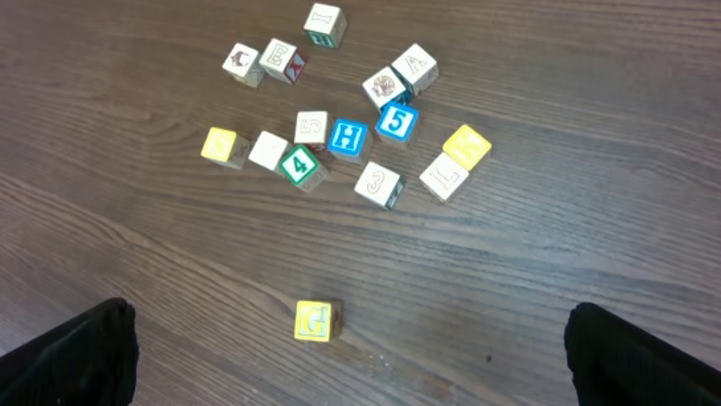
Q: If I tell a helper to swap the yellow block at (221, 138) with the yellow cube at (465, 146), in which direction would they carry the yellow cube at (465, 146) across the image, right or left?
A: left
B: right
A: A: left
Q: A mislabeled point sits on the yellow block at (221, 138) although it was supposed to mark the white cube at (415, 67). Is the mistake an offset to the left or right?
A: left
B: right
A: A: left
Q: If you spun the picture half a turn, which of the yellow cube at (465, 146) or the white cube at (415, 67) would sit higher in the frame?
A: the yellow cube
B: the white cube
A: A: the yellow cube
